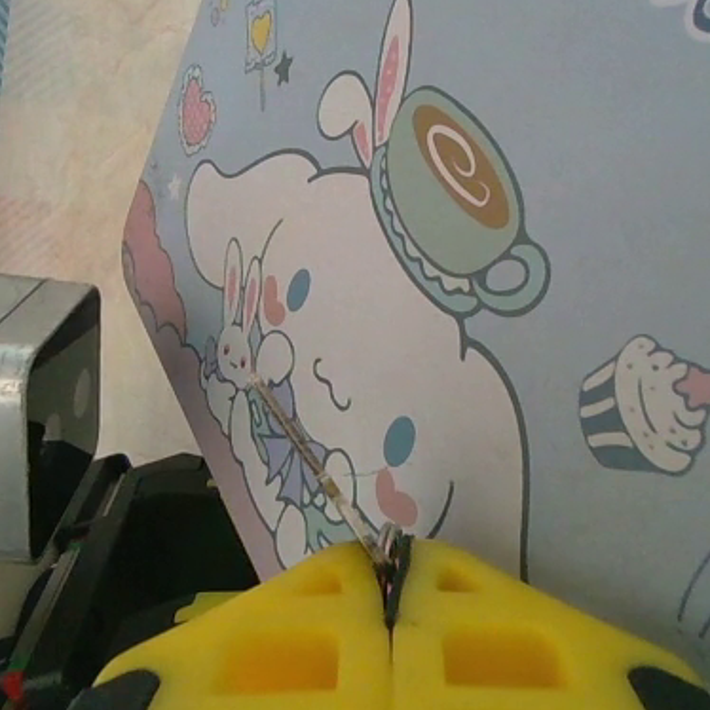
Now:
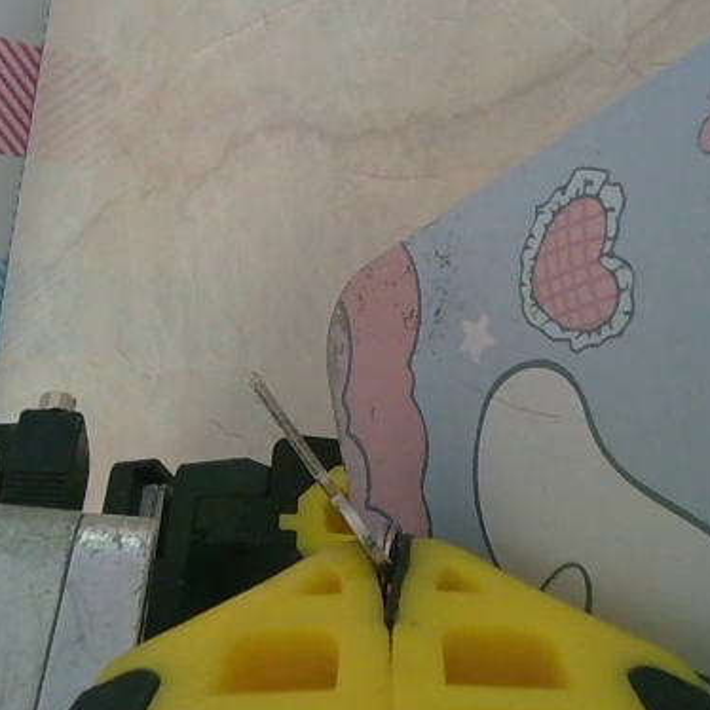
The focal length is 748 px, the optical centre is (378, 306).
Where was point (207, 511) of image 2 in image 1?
moved
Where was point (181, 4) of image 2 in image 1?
[89, 128]
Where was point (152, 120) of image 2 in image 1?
[75, 223]
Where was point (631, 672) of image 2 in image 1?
on the gripper
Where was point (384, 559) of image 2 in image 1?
on the gripper
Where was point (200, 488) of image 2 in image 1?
moved
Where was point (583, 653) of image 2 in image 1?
on the gripper
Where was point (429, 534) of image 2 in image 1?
on the gripper
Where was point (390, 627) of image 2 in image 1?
on the gripper
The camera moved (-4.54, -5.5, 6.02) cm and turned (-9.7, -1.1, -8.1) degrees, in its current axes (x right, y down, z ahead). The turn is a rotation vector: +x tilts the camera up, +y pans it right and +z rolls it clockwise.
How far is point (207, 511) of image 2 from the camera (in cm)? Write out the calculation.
Match in image 1: it moved, so can't triangulate
Depth ≈ 15.1 cm
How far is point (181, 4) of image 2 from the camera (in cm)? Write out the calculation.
Match in image 1: (89, 128)
Lens distortion: small
Without the rotation = (89, 128) rotated by (9.7, 1.1, 8.1) degrees = (127, -52)
Disparity in y = -52 - 4 = -56 px
Pixels from centre = -52 - 306 = -358 px
Depth = (focal length · move down - pixels from centre · move ahead) / disparity = (748 · (-5.5) - (-358) · 6.02) / (-56) = (-4114 - (-2155.16)) / (-56) = -1958.84 / (-56) = 35.0 cm
